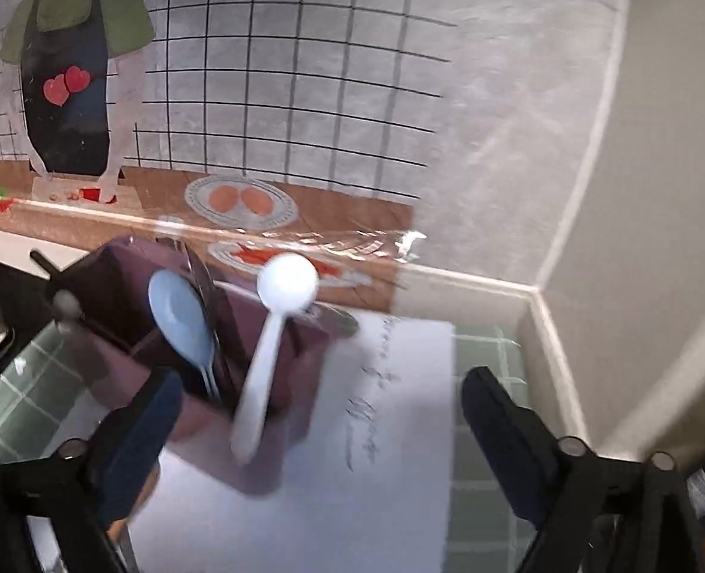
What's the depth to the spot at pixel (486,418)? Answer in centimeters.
9.0 cm

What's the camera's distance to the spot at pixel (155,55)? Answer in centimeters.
25.2 cm

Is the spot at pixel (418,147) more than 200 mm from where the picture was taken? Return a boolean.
true

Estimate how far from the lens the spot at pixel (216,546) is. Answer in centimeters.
18.1 cm

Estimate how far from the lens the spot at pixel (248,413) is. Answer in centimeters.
14.9 cm

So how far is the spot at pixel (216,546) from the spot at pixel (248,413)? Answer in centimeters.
12.2 cm

